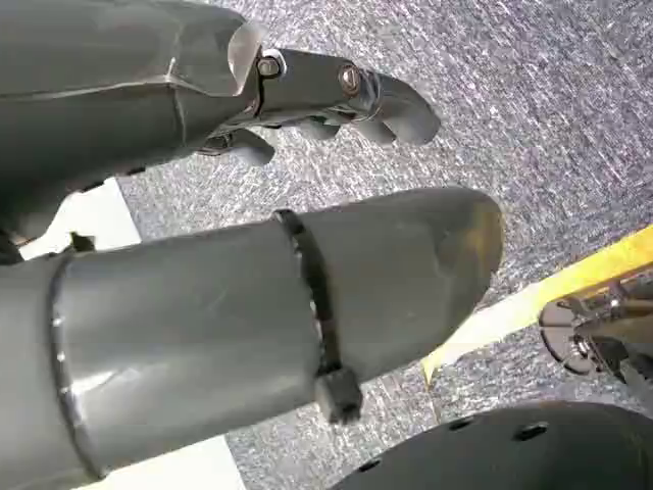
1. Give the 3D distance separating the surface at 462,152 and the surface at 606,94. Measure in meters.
About 0.171 meters.
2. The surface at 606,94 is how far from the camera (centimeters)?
About 47.4 centimeters.
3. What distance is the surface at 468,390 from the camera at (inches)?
About 24.7 inches.
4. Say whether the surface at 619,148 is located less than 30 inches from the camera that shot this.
Yes.
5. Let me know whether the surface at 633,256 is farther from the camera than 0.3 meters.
Yes.
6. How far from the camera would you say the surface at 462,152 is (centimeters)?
About 58.5 centimeters.
